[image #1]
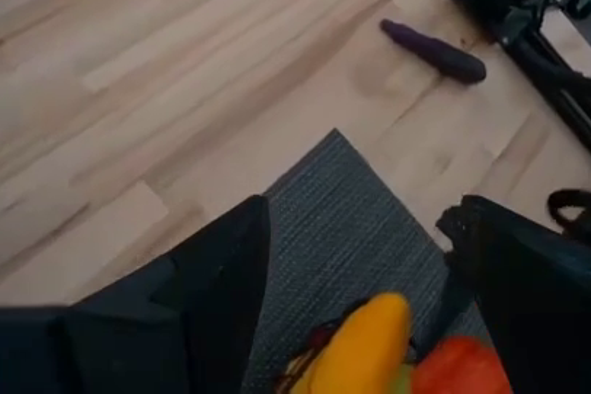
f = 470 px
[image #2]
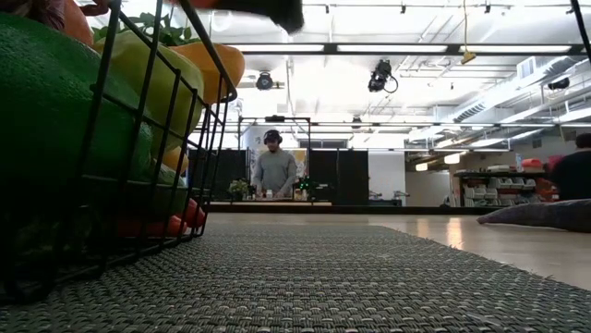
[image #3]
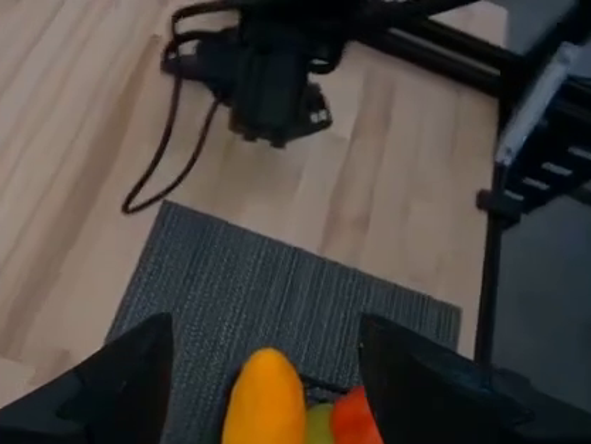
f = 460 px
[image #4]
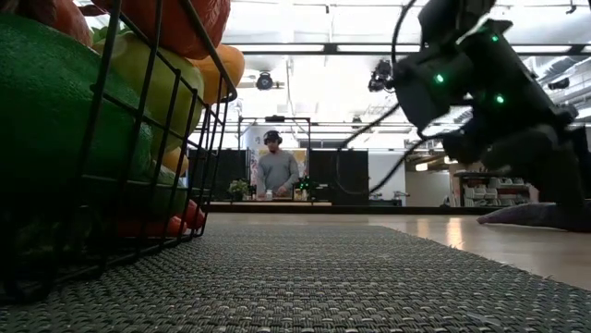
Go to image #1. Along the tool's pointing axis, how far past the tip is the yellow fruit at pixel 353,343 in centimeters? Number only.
17.5
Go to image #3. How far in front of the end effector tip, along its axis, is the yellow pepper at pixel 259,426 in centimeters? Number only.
13.7
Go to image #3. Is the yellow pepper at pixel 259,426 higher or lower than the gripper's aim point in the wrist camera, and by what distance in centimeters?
14.0 down
